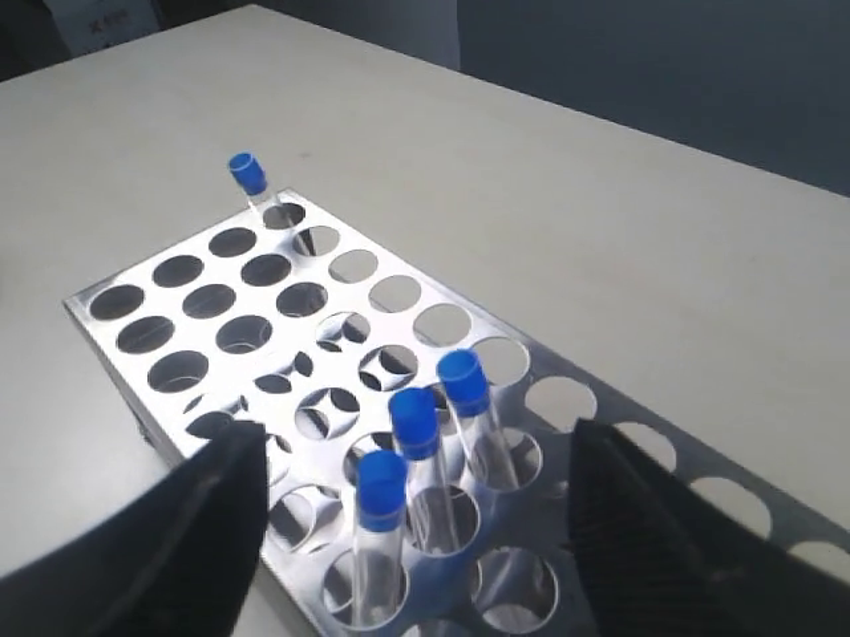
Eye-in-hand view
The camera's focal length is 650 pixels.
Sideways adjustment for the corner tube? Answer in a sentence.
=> Seen from the wrist camera, the corner tube is offset from the fingertips by 71 mm to the left.
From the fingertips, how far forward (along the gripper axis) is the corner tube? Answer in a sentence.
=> In the gripper's forward direction, the gap from the tips to the corner tube measures 170 mm.
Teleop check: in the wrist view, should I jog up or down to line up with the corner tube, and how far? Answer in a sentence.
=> To line the gripper up with the corner tube in its own frame, it must move 22 mm up.
